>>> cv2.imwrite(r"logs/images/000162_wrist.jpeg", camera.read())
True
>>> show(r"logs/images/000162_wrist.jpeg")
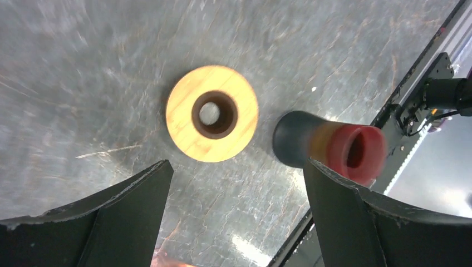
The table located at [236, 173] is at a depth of 355 mm.
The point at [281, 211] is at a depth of 404 mm.
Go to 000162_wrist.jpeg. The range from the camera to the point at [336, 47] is 403 mm.
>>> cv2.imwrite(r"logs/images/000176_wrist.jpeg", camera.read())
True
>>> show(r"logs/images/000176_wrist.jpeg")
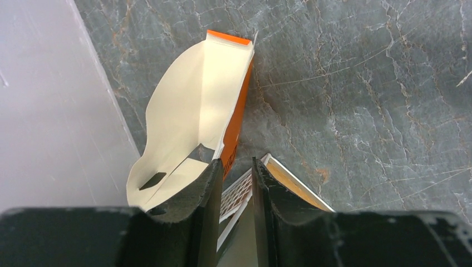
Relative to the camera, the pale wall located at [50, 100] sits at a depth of 269 mm.
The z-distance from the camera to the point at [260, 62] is 231 mm.
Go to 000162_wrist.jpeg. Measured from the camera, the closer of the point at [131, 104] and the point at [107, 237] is the point at [107, 237].
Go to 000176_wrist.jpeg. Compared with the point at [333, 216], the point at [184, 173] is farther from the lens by 212 mm.
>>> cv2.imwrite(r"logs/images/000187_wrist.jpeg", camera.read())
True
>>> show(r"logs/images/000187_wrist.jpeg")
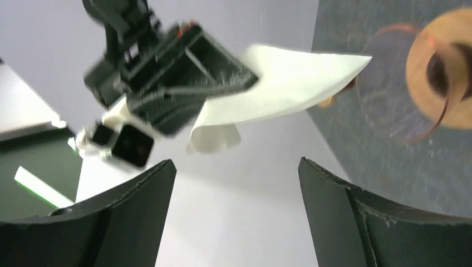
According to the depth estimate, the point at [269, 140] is 946 mm from the camera.
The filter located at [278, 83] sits 159 mm from the camera.
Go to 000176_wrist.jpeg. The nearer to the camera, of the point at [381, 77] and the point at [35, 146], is the point at [381, 77].
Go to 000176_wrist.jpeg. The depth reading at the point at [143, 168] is 203 mm.
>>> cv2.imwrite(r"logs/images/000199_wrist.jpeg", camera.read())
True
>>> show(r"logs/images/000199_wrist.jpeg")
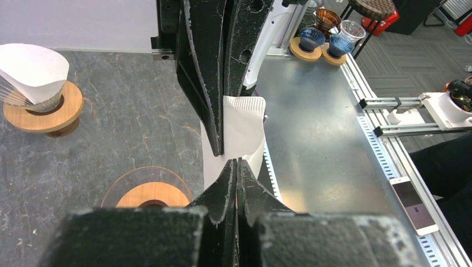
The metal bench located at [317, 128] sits 730 mm from the camera.
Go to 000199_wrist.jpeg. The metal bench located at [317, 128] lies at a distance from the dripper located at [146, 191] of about 526 mm.
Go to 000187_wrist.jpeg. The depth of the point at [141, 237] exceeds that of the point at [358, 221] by 20 mm.
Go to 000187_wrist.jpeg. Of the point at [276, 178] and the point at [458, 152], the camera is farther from the point at [276, 178].
